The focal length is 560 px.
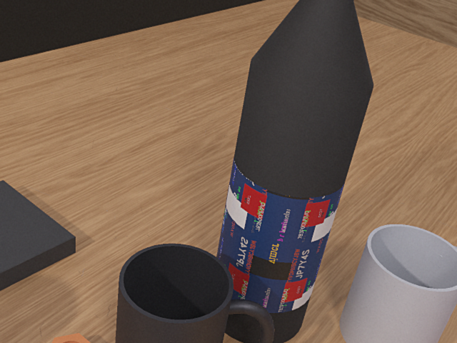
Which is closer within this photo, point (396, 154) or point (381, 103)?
point (396, 154)

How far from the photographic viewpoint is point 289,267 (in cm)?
43.5

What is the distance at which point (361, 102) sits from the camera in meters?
0.375

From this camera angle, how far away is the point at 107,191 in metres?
0.640

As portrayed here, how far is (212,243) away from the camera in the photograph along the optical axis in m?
0.588

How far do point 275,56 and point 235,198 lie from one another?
115 millimetres

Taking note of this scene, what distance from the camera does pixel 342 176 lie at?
409 mm

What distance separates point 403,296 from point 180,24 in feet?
2.935

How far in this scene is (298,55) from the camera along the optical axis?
0.360 m

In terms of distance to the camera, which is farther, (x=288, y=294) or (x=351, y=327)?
(x=351, y=327)

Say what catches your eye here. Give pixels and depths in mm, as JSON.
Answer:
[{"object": "mug", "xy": [397, 299], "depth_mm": 442}]

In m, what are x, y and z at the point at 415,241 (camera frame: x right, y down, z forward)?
(0.167, 0.063, 0.504)

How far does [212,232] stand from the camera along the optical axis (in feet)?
1.979

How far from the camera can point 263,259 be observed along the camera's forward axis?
43.1 centimetres

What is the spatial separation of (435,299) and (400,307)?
0.027m

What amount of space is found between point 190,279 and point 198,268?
1.5 centimetres

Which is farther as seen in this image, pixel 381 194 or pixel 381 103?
pixel 381 103

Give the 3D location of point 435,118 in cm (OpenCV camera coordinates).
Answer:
(35.6, -9.1, 96.3)
